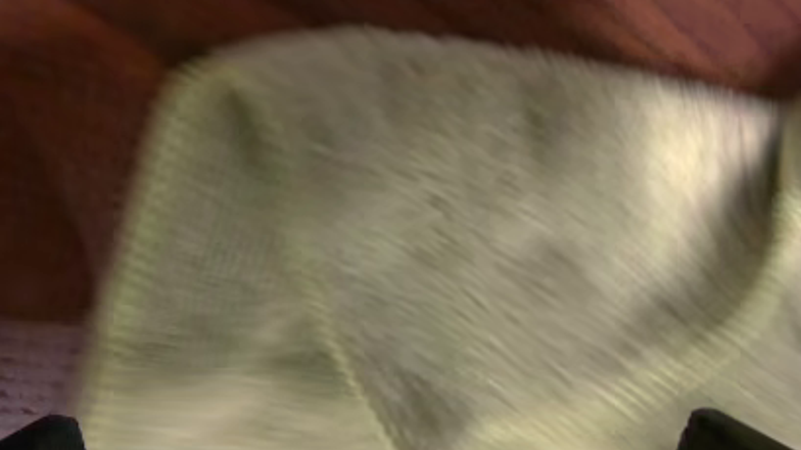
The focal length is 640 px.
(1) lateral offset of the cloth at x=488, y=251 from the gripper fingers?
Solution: 3.0 cm to the right.
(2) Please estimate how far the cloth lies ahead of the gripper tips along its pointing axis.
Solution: 6.5 cm along the approach axis.
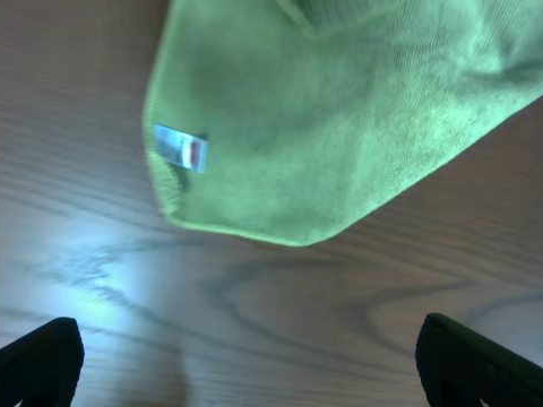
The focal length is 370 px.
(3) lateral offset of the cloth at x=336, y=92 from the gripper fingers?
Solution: 6.4 cm to the right.
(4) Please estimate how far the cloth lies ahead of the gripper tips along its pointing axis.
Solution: 18.5 cm along the approach axis.
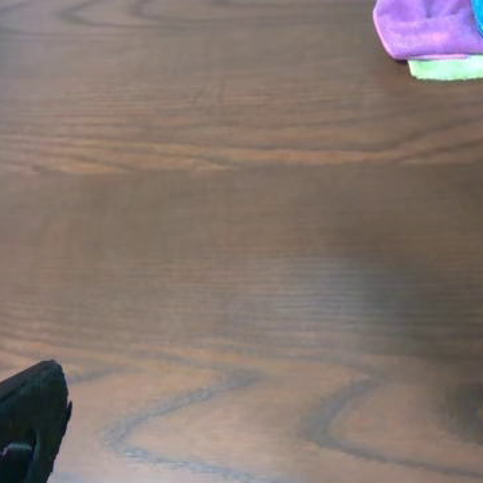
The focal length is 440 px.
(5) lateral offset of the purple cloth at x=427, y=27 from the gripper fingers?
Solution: 13.6 cm to the right.
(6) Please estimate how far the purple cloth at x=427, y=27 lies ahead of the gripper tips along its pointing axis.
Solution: 36.1 cm along the approach axis.
